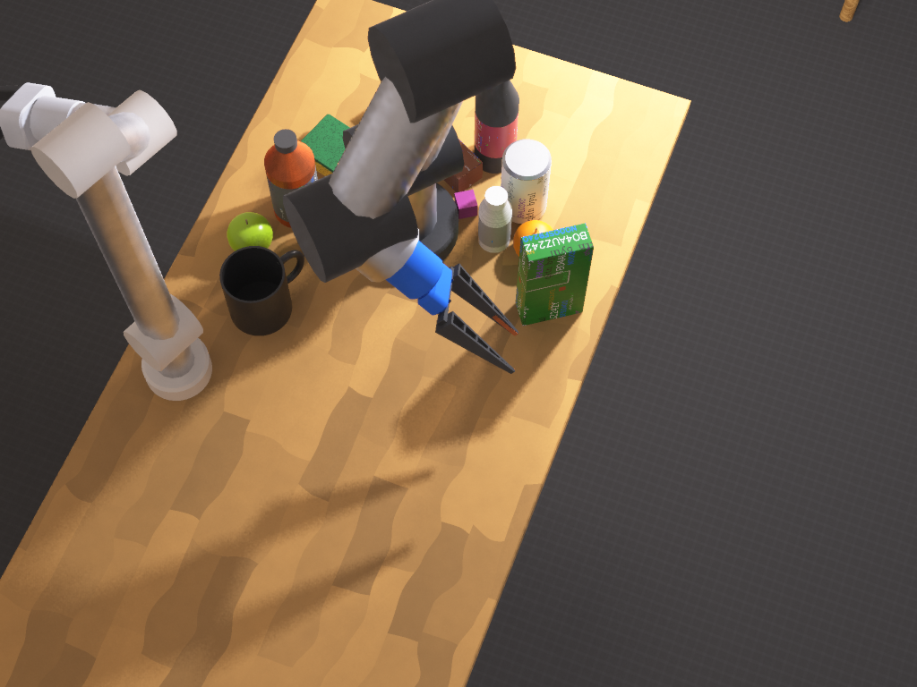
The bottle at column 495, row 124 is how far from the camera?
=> Roughly 6.5 feet.
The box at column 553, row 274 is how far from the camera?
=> Roughly 6.1 feet.
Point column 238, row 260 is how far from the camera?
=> Roughly 6.3 feet.
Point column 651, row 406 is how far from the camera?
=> Roughly 8.9 feet.
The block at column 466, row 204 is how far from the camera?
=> Roughly 6.7 feet.
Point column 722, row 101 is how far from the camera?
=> Roughly 10.0 feet.
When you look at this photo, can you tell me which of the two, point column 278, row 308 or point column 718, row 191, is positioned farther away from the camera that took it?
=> Point column 718, row 191.
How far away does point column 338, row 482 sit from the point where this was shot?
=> Roughly 6.1 feet.
